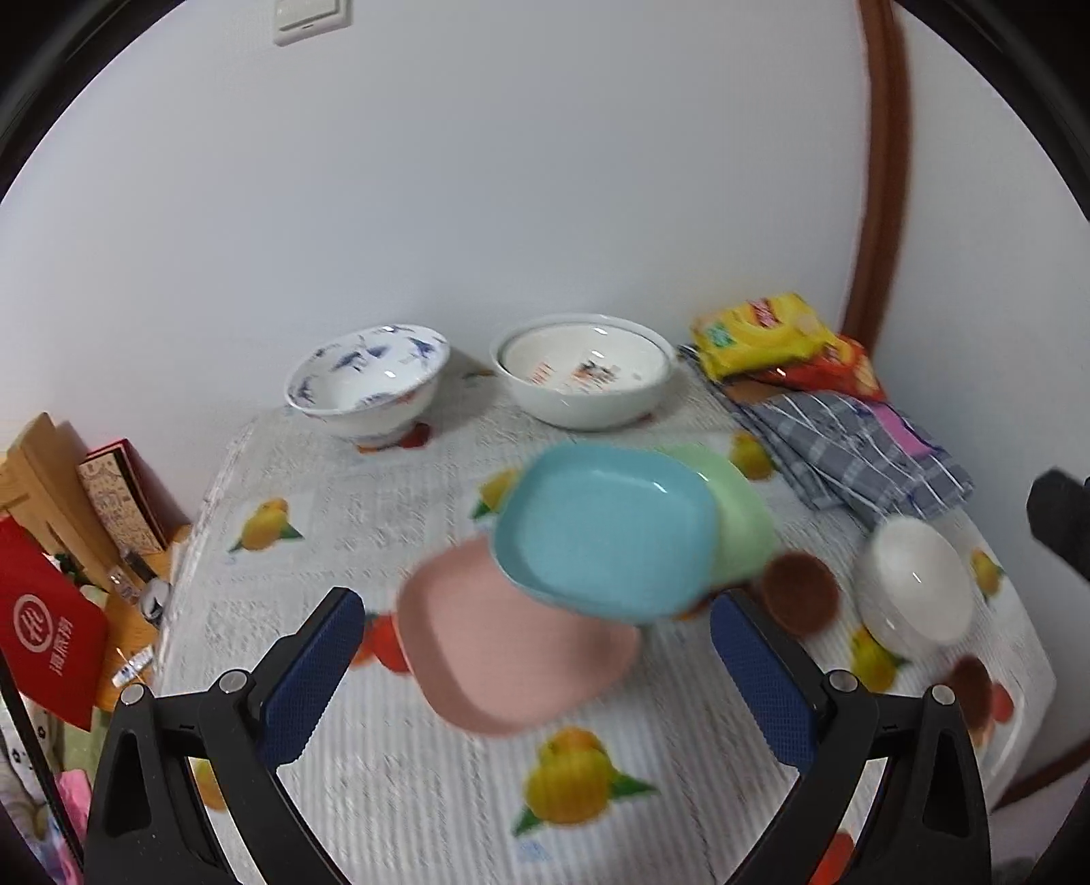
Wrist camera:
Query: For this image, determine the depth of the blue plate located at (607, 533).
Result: Depth: 29.2 cm.
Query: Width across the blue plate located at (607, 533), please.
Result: Approximately 14.4 cm.
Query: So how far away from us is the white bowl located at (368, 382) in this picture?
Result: Around 46.8 cm.
